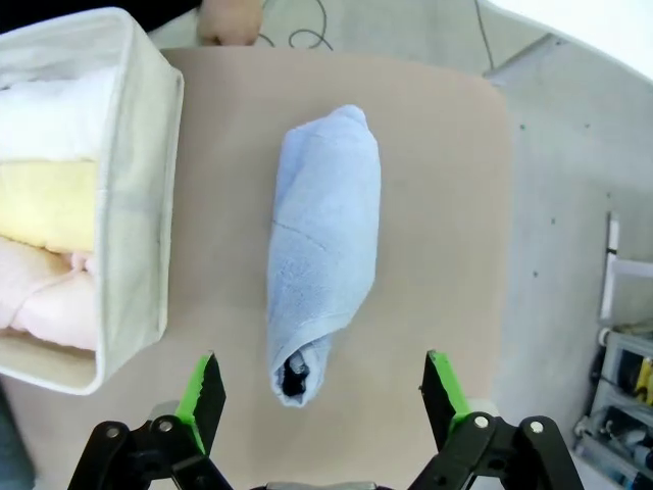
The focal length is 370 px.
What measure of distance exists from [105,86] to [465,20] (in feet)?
5.100

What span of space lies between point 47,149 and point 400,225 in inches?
13.79

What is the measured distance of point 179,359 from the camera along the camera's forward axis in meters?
0.352

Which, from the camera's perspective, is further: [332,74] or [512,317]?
[512,317]

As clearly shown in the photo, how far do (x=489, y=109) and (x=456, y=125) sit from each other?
0.165 ft

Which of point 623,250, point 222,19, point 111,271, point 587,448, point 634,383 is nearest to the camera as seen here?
point 111,271

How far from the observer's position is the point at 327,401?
37.3cm

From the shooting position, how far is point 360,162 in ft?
1.007

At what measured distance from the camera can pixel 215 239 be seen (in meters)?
0.350

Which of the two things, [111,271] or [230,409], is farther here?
[230,409]

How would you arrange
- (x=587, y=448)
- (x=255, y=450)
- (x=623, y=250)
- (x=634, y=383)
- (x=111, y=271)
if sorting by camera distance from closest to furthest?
1. (x=111, y=271)
2. (x=255, y=450)
3. (x=634, y=383)
4. (x=587, y=448)
5. (x=623, y=250)

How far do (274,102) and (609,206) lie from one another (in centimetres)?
179.4

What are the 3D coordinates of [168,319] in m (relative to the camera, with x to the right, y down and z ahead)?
(-0.161, 0.068, 0.349)

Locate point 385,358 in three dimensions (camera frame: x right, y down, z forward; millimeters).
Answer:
(61, 112, 377)

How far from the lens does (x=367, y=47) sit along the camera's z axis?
1258 mm

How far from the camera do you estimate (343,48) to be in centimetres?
124.7

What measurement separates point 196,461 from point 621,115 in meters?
2.223

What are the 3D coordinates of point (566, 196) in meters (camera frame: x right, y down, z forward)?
(1.060, -0.248, 1.388)

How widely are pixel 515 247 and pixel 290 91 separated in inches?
51.35

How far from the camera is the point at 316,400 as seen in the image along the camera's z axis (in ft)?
1.219

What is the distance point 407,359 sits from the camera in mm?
381

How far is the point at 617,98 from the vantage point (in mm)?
1408
